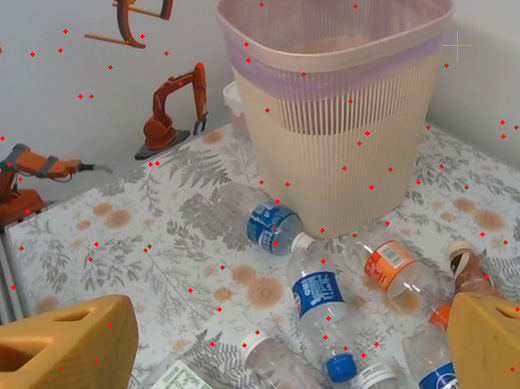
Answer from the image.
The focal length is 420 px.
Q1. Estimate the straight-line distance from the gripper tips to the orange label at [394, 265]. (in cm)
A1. 42.5 centimeters

